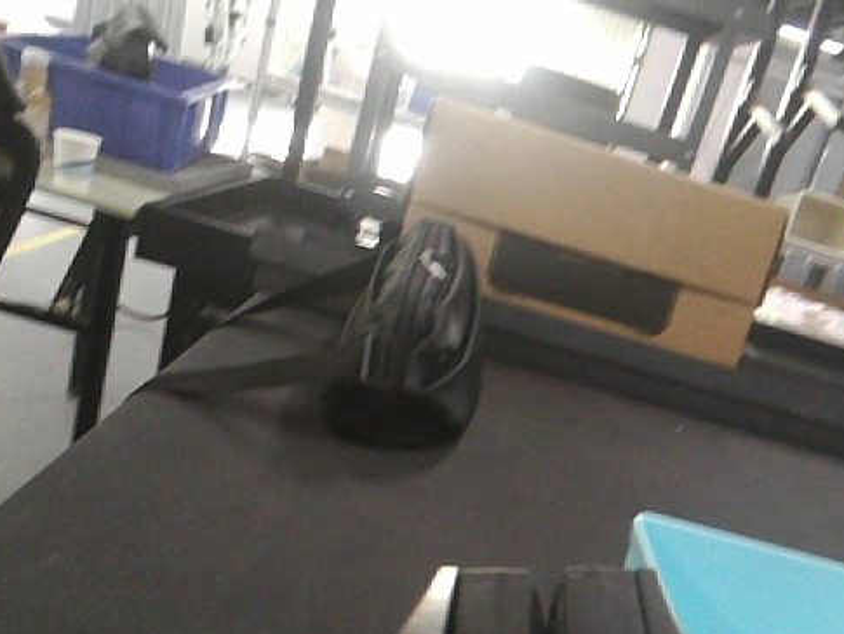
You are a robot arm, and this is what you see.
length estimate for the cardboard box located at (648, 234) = 44.9cm
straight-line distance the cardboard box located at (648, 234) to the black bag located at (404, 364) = 46.0cm
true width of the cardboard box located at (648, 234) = 20.3cm
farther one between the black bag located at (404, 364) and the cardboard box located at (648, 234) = The cardboard box
